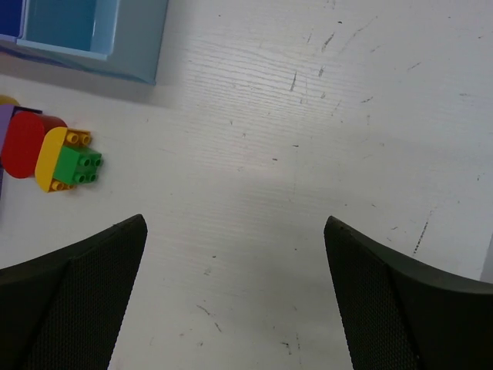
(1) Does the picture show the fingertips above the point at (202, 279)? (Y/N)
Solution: Y.
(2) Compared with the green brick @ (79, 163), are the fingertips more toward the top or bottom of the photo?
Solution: Bottom.
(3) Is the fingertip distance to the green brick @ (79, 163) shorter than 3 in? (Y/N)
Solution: N.
